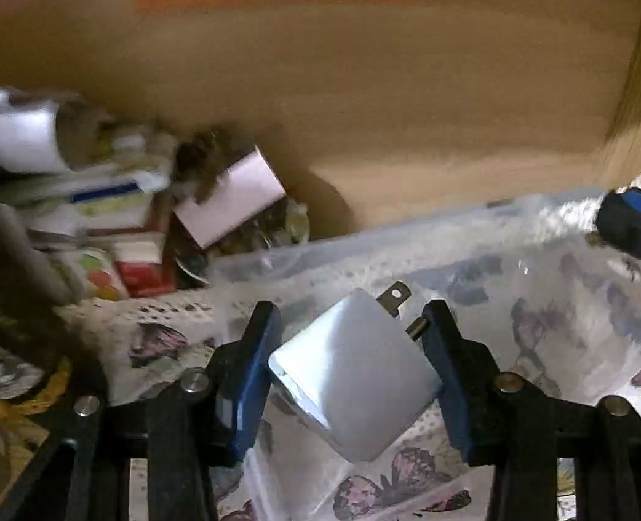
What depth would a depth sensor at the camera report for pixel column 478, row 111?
32.0cm

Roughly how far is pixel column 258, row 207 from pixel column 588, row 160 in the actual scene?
43.5cm

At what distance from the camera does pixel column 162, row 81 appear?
24.2cm

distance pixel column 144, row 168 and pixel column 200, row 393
16.0cm

